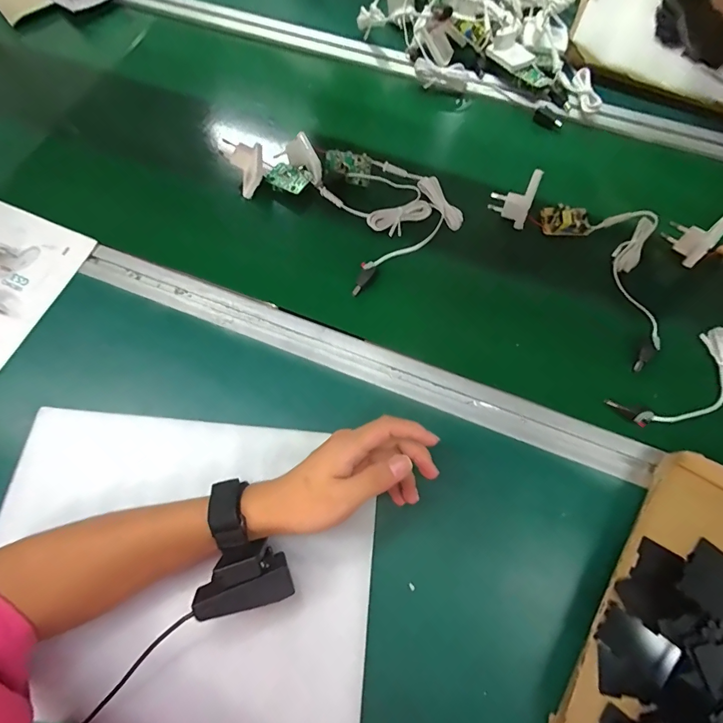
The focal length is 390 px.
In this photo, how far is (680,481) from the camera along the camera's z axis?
13.58 inches

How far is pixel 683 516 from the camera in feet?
1.114

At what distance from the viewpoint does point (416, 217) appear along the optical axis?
18.64 inches

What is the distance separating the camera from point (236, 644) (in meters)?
0.322

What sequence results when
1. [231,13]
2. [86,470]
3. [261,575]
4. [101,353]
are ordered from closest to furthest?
[261,575]
[86,470]
[101,353]
[231,13]

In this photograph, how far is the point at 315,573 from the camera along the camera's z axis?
0.329 metres

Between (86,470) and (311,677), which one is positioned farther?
(86,470)

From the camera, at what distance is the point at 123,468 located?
369mm

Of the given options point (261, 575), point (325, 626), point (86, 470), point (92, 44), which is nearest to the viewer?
point (261, 575)

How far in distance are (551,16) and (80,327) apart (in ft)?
2.399

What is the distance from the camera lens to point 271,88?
89.1 cm

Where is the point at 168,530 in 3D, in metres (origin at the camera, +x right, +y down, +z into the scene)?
(-0.146, 0.129, 0.299)

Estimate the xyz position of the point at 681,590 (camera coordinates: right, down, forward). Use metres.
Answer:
(0.265, 0.189, 0.326)

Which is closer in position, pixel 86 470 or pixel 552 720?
pixel 552 720

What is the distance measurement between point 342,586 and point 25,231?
535 millimetres

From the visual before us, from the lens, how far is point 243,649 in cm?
32.2

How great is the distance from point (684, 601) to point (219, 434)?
42.5 centimetres

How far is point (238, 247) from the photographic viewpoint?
620mm

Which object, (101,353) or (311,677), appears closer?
(311,677)

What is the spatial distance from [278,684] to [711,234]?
1.986ft

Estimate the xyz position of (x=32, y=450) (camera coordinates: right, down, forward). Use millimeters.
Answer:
(-310, 84, 371)

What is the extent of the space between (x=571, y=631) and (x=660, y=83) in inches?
26.03

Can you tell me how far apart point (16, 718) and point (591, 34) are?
94.8 centimetres
